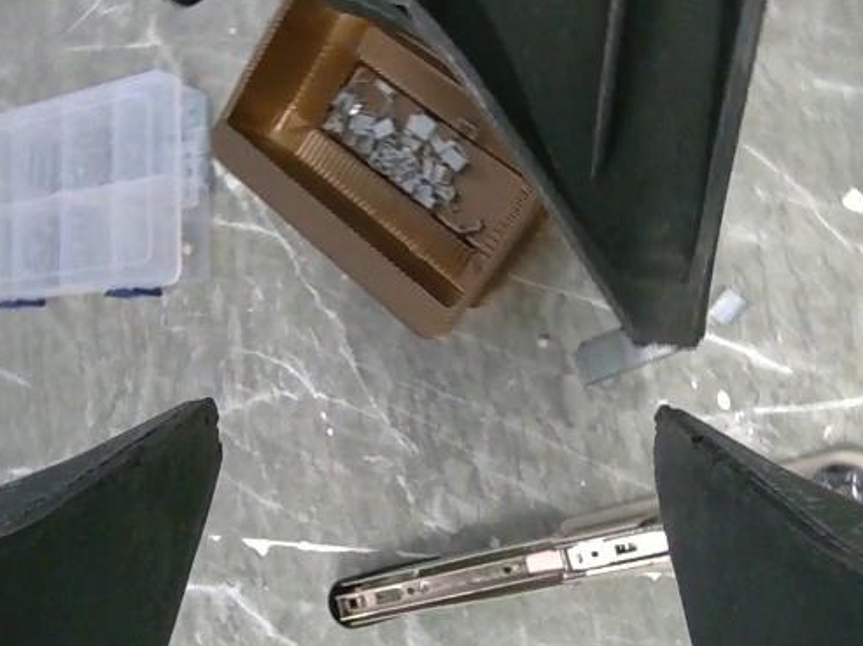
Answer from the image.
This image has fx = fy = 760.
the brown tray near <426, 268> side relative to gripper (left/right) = Left.
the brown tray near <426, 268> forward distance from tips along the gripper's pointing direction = 21 cm.
